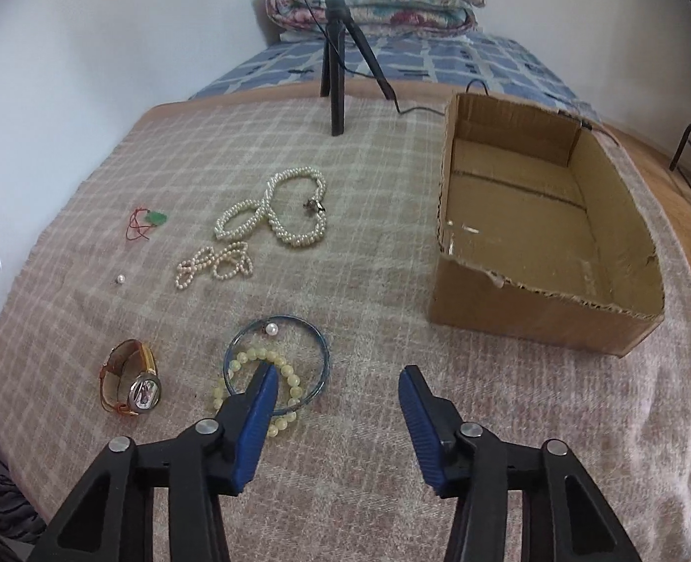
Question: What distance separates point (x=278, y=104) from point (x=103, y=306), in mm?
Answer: around 389 mm

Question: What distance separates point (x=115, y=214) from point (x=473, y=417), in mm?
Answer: around 445 mm

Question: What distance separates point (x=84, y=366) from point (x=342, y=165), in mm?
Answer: around 328 mm

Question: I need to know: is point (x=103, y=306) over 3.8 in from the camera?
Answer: yes

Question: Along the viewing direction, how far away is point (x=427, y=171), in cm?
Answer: around 28.7 cm

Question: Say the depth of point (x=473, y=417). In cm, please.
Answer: around 15.7 cm

